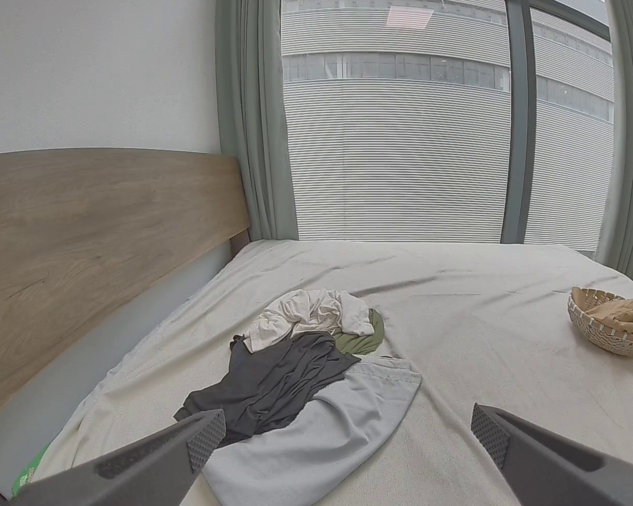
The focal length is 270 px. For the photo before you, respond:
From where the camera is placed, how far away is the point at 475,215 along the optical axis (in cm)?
145.1

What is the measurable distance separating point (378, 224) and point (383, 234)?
0.067m

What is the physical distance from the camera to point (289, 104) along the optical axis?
4.662 ft

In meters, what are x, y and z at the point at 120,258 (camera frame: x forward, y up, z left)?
(0.600, -0.004, 0.503)

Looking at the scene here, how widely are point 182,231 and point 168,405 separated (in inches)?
24.77

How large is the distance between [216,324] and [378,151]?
1235mm

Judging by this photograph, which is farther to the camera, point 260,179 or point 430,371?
point 260,179

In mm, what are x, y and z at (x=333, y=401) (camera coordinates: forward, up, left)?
(370, -229, -23)

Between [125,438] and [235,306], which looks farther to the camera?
[235,306]

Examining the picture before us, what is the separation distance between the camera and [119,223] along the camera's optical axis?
0.608 meters

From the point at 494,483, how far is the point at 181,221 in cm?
105.1

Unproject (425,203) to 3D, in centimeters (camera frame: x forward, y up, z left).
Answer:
(146.6, 29.9, -62.9)

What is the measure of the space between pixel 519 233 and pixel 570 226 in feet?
1.386

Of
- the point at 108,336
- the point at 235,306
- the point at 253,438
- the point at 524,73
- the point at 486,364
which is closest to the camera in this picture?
the point at 253,438

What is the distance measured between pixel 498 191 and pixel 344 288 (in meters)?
1.272

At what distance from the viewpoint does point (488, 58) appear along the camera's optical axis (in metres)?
1.203

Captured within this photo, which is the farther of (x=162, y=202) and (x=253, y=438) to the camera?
(x=162, y=202)

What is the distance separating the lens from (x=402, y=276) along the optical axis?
3.011 feet

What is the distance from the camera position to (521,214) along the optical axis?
4.305 ft

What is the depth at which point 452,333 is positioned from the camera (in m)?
0.578

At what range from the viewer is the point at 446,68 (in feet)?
4.147

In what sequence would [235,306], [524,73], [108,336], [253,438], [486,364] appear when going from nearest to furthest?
[253,438]
[486,364]
[108,336]
[235,306]
[524,73]

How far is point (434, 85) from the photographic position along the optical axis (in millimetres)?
1300
